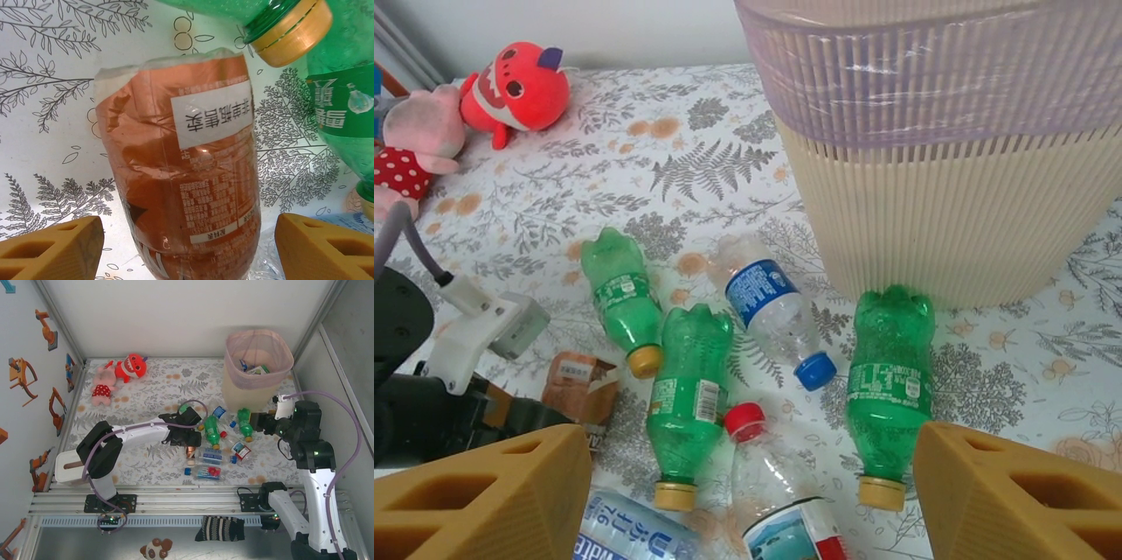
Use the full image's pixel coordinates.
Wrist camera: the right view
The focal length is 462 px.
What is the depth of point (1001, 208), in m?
0.27
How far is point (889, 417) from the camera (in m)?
0.31
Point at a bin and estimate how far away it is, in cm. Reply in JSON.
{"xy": [936, 198], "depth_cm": 26.4}
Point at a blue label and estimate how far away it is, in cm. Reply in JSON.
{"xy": [626, 531], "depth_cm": 31.3}
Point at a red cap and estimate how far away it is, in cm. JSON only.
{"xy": [747, 422], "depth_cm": 35.3}
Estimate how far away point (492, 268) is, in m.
0.56
